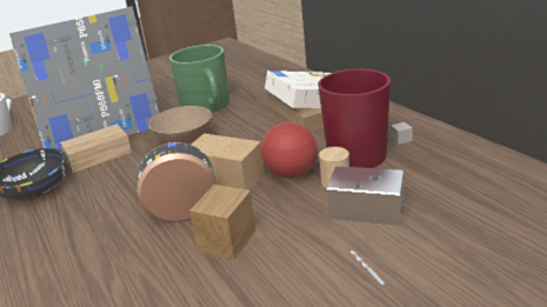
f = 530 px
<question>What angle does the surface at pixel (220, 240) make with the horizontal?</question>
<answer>90°</answer>
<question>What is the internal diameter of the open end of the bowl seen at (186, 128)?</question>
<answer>0.09 m</answer>
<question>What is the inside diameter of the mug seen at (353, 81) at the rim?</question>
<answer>0.08 m</answer>
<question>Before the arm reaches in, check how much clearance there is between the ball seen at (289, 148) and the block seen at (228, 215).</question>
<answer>0.08 m</answer>
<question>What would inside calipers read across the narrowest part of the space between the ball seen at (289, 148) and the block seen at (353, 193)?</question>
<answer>0.04 m</answer>
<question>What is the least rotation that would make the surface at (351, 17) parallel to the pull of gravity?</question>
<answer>0°</answer>
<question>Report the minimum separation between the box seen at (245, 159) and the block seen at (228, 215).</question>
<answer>0.06 m</answer>
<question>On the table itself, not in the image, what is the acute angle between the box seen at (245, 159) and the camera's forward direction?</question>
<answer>61°</answer>
